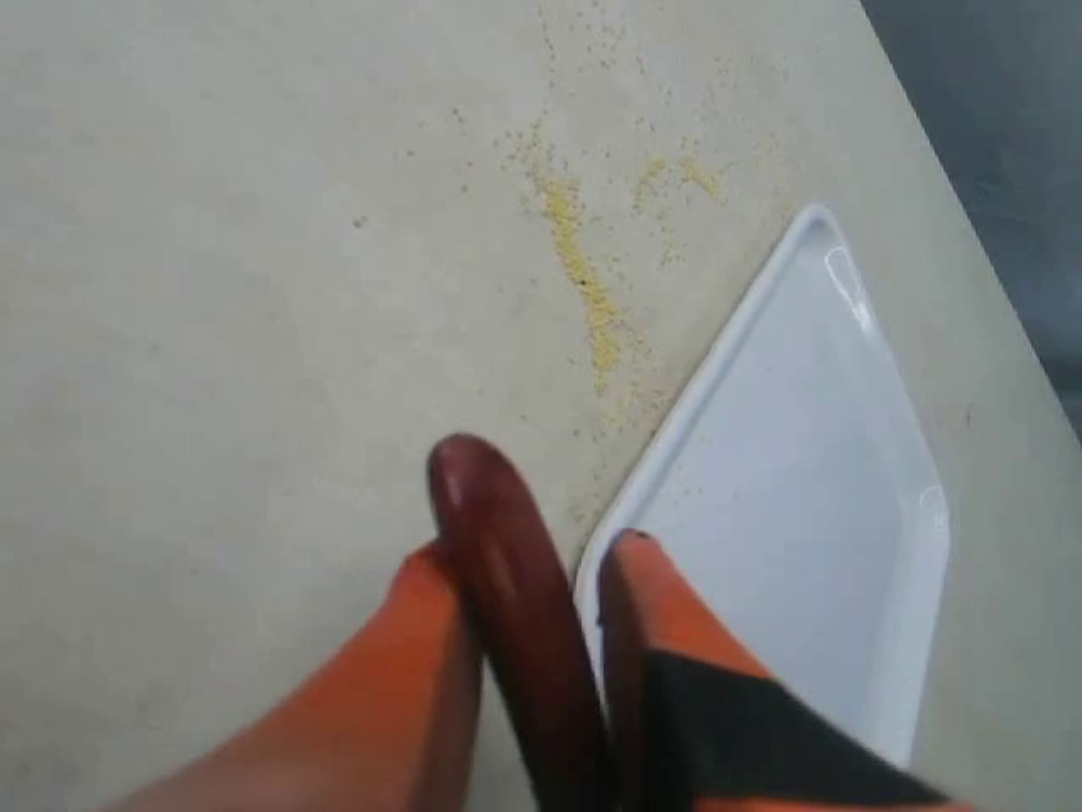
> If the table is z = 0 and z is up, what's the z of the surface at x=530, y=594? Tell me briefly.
Its height is 71 mm.
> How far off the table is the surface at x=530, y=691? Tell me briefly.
It's 69 mm up.
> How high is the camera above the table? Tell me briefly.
The camera is at 140 mm.
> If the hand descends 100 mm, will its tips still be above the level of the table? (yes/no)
No.
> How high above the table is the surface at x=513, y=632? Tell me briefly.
It's 69 mm up.
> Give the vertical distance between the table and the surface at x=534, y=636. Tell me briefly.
It's 71 mm up.
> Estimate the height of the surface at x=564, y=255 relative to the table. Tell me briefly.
It's 0 mm up.
